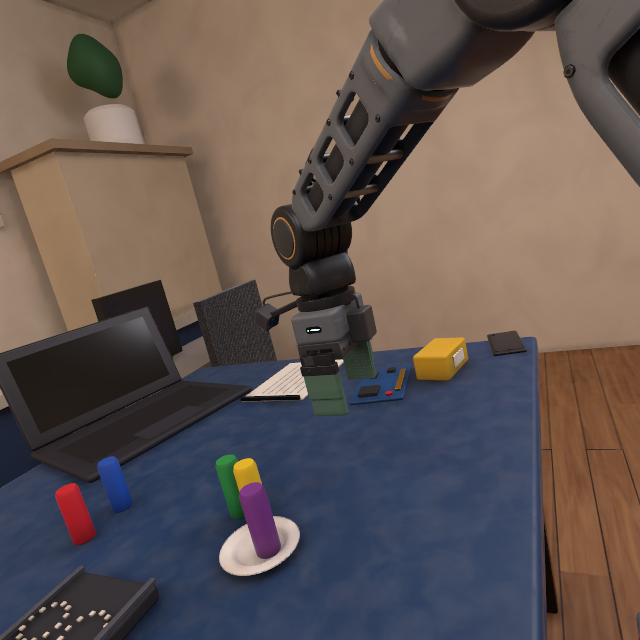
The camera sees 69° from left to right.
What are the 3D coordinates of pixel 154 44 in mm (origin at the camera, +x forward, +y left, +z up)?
(3546, 1260, 2098)

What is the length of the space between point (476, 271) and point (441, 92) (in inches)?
114.50

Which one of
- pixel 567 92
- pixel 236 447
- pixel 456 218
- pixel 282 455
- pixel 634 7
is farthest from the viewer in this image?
pixel 456 218

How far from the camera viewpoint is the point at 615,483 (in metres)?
1.699

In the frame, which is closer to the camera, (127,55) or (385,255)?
(385,255)

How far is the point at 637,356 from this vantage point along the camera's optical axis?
2.670 metres

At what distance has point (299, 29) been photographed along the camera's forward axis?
3.088 meters

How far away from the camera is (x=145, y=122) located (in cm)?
377.8

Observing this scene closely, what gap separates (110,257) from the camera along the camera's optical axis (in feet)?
9.084

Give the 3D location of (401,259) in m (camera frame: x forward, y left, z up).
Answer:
(3.253, -0.569, 0.423)

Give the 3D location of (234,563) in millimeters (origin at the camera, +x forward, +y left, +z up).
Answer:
(594, 109, -311)

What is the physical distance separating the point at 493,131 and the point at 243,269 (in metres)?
2.075

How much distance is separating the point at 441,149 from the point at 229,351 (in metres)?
1.889

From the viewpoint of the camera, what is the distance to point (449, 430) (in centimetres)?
81.4

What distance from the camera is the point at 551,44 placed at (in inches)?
101.27

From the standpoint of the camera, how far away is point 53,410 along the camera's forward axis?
1.209 m

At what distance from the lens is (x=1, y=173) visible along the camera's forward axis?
108.39 inches

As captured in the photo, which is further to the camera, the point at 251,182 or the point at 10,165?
the point at 251,182

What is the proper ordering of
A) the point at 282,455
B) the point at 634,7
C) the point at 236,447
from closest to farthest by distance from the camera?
the point at 634,7, the point at 282,455, the point at 236,447

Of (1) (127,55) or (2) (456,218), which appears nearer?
(2) (456,218)

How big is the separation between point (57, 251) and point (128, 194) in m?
0.555

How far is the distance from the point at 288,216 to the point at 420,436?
1.642ft

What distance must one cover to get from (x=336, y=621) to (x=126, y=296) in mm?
2216
